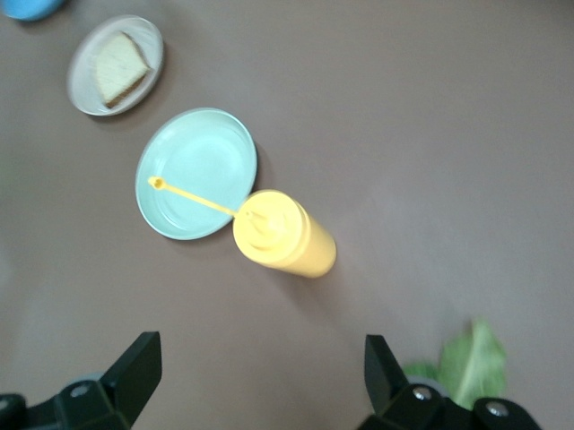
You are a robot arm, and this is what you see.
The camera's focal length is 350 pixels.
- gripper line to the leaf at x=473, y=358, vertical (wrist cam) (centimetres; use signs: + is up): -10
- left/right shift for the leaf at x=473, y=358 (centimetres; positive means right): 20
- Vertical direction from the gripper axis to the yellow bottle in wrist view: up
